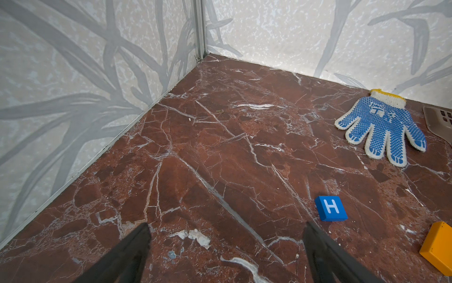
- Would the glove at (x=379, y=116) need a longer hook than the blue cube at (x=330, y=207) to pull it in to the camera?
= yes
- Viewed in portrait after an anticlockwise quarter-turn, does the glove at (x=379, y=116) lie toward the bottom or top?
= top
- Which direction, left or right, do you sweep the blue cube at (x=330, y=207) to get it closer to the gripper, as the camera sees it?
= left
